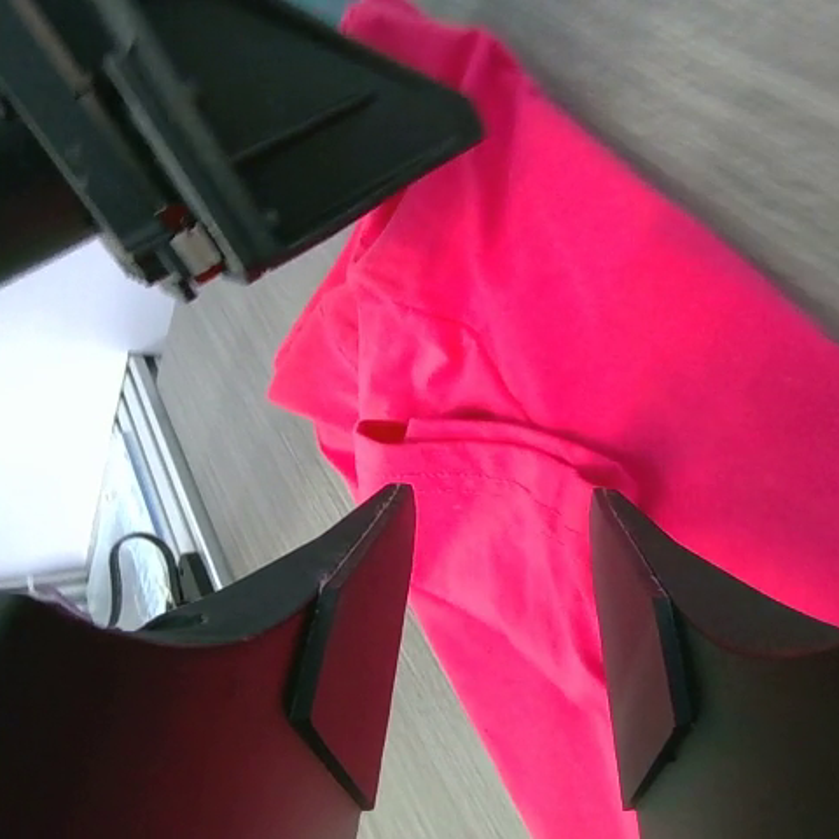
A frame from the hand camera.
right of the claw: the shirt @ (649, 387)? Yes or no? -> yes
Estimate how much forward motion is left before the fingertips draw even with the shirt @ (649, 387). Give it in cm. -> approximately 4.4 centimeters
